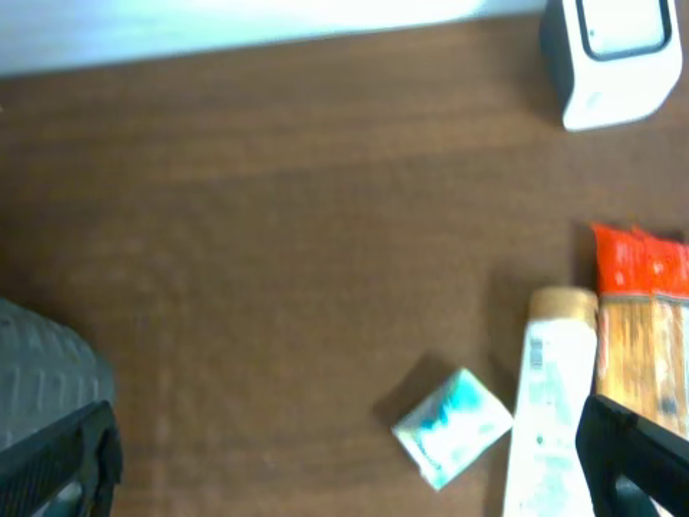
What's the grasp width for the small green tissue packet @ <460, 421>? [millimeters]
About 73 millimeters

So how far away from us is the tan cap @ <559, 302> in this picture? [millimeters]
About 349 millimeters

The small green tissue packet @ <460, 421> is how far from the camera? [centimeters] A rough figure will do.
About 34 centimeters

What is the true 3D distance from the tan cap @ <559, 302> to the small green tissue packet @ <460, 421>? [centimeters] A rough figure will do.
About 12 centimeters

